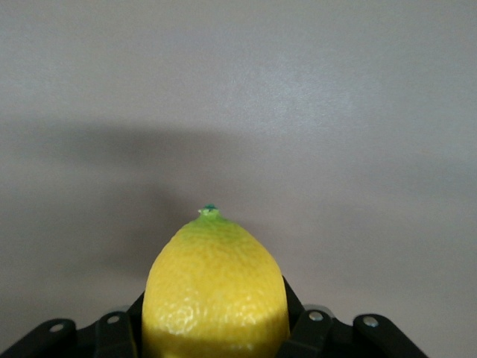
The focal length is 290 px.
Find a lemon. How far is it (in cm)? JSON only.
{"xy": [214, 303], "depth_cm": 9.6}
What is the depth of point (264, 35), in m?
0.23
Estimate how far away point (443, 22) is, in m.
0.23
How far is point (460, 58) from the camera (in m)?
0.24
